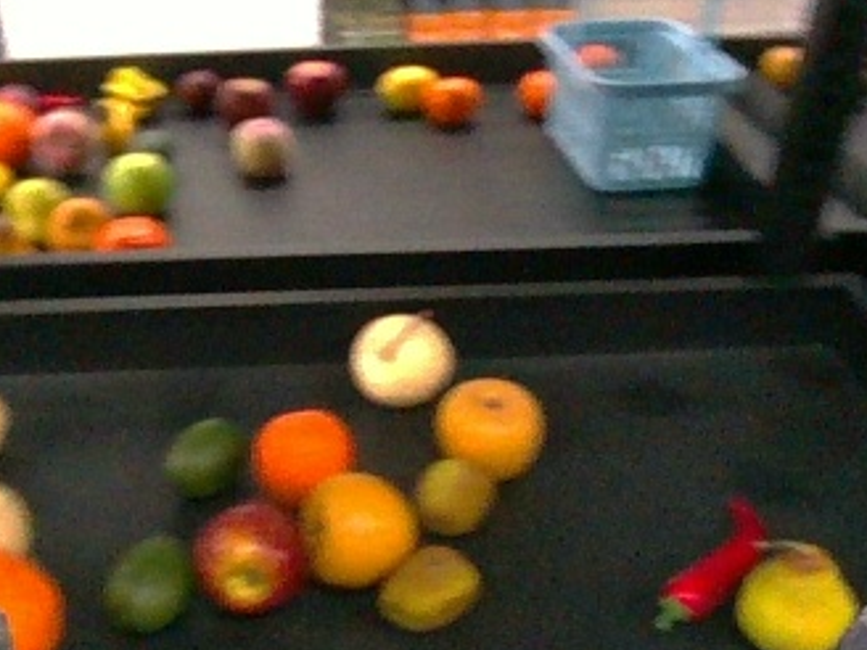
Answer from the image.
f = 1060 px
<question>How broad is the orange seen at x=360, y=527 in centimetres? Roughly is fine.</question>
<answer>8 cm</answer>
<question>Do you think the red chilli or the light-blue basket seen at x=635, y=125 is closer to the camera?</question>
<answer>The red chilli</answer>
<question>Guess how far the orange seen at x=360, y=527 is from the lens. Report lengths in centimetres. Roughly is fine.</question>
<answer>75 cm</answer>
